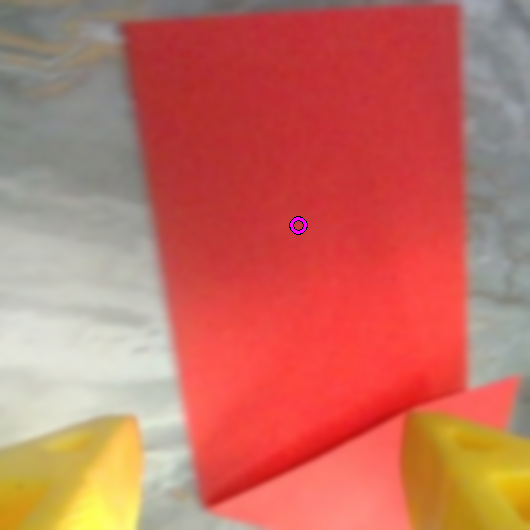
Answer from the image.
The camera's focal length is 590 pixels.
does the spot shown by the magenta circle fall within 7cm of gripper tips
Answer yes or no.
Yes
